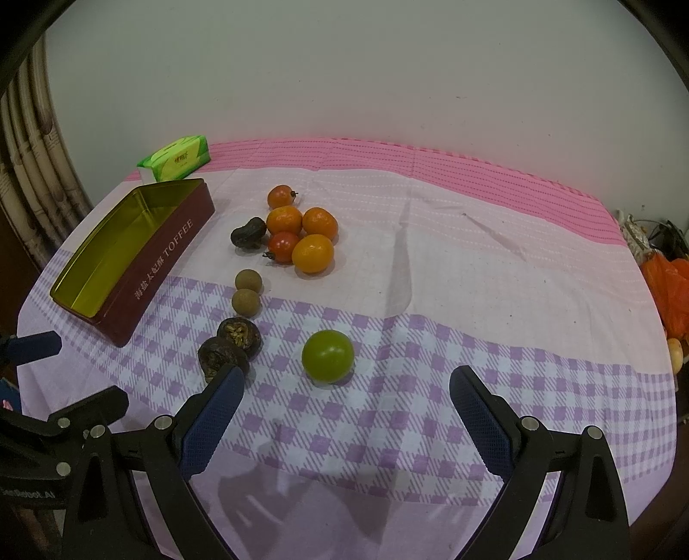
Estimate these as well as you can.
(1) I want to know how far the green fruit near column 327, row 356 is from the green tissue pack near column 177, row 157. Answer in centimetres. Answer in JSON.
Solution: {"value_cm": 47.7}
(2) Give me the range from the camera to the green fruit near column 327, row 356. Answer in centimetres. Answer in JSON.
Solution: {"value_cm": 17.1}
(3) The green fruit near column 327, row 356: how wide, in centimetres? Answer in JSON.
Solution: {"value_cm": 3.7}
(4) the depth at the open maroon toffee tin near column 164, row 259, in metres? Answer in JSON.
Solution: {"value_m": 0.251}
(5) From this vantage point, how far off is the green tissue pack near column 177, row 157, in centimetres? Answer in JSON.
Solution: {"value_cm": 38.5}
